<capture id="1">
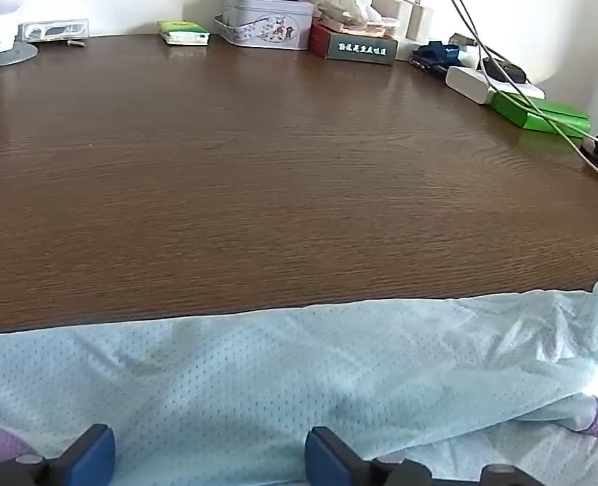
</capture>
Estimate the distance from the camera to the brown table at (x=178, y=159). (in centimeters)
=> That's 32.8 centimetres.
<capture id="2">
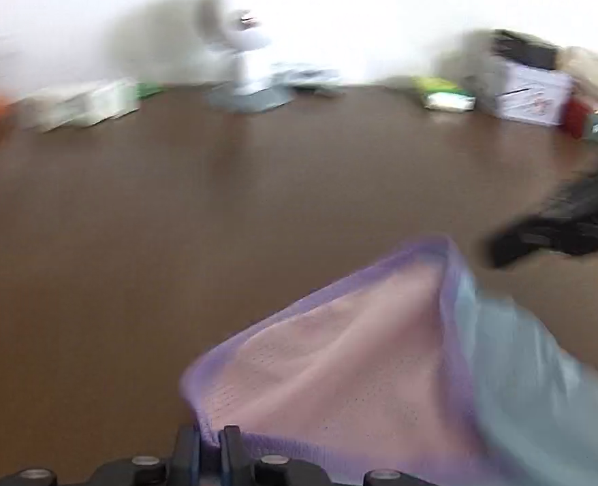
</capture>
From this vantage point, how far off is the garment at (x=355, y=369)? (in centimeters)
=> Roughly 19.6 centimetres from the viewpoint.
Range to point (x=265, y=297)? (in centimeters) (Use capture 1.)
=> Approximately 23.5 centimetres.
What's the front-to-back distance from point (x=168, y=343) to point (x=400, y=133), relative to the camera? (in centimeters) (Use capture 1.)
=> My estimate is 26.1 centimetres.
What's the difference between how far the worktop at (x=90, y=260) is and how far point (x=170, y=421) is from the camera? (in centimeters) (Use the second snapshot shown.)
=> Just about 8.6 centimetres.
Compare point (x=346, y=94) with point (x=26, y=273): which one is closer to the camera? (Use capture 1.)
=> Looks like point (x=26, y=273).
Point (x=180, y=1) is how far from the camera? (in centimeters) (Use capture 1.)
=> Close to 60.6 centimetres.
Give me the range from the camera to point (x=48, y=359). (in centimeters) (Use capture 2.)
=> Its depth is about 21.5 centimetres.
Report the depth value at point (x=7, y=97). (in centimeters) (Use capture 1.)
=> It's about 38.5 centimetres away.
